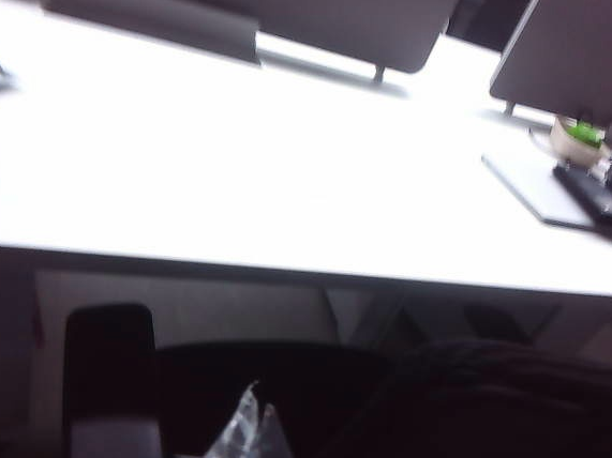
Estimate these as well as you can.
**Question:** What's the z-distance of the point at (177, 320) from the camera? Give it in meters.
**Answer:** Somewhere near 1.353 meters.

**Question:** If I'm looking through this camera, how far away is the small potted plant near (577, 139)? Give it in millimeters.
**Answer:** Its depth is about 1143 millimeters.

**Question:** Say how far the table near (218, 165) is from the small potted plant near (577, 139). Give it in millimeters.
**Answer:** I'd say 928 millimeters.

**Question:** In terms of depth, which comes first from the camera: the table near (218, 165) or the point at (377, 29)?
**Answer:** That would be the table near (218, 165).

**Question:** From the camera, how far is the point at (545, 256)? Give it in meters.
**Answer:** Roughly 0.701 meters from the viewpoint.

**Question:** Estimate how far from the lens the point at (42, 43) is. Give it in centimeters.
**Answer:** 70.0 centimeters or so.

